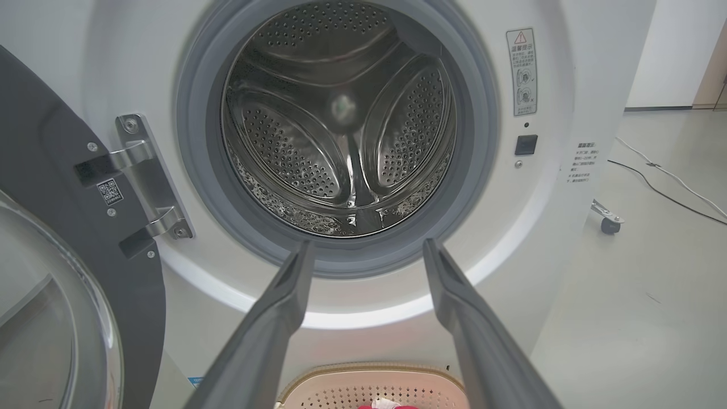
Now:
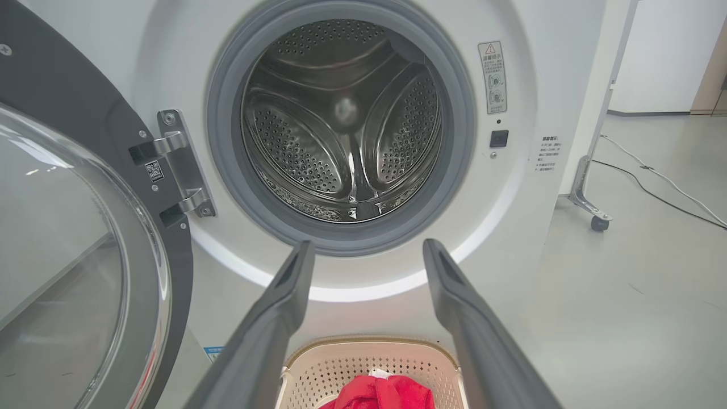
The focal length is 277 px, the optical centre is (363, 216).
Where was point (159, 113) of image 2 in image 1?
[118, 119]
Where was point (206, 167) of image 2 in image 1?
[179, 181]
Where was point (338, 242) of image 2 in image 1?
[337, 263]
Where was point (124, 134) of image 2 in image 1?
[69, 148]
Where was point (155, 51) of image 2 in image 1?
[107, 43]
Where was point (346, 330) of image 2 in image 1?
[346, 357]
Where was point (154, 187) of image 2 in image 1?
[111, 212]
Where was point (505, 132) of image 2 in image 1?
[534, 137]
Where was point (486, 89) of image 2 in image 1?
[513, 86]
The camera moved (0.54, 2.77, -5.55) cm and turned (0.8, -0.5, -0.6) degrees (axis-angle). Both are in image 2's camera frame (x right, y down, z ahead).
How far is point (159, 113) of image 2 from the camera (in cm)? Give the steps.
Same point in image 1: (118, 119)
Lens distortion: too large to triangulate
Depth ≈ 31.3 cm
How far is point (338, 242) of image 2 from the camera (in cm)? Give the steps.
Same point in image 1: (337, 263)
Lens distortion: small
Without the rotation = (337, 263) rotated by (-0.8, 0.5, 0.6) degrees = (339, 267)
Disparity in y = 267 - 242 = 25 px
Pixels from centre = 267 - 216 = 51 px
Depth = (focal length · move down - pixels from centre · move ahead) / disparity = (277 · 2.77 - 51 · (-5.55)) / 25 = (767.29 - (-283.05)) / 25 = 1050.34 / 25 = 42.0 cm
